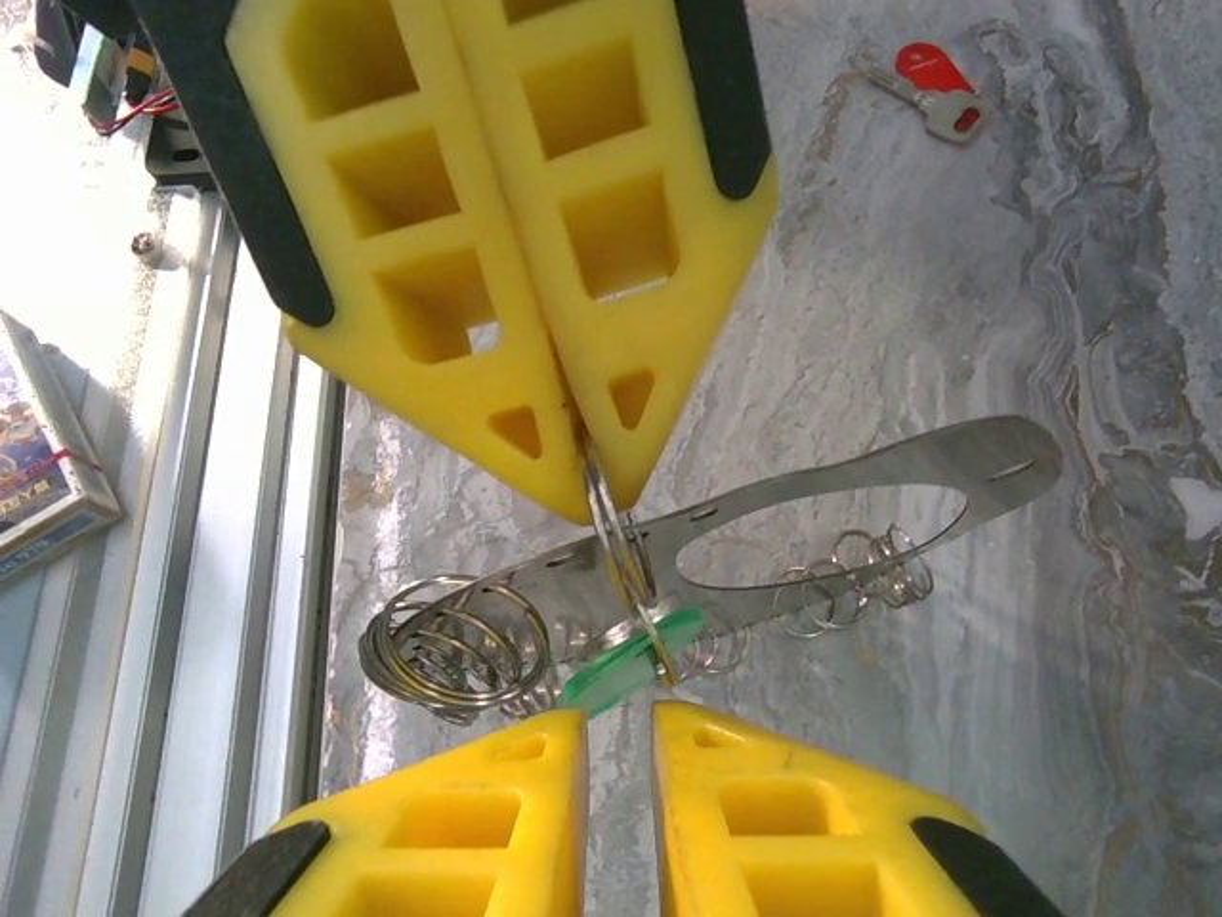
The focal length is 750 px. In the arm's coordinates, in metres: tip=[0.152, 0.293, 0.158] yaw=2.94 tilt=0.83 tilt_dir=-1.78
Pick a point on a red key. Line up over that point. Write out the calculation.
Red key: at (928, 73)
Going straight down, the gripper lands at: (616, 757)
Offset right in the picture ~ 0.138 m
Offset up in the picture ~ 0.266 m
Picture right, in the arm's axes = (cos(yaw), sin(yaw)) = (cos(2.94), sin(2.94)) = (-0.980, 0.200)
Picture up, in the arm's axes = (-sin(yaw), cos(yaw)) = (-0.200, -0.980)
Move = offset right * picture right + offset up * picture up = 0.138 * (-0.980, 0.200) + 0.266 * (-0.200, -0.980) = (-0.188, -0.233) m
Target = tip + move = (0.152, 0.293) + (-0.188, -0.233) = (-0.036, 0.060) m
Length of the move = sqrt((-0.188)**2 + (-0.233)**2) = 0.299 m
Already lined up (within 0.02 m)? 0.299 >= 0.02, so no
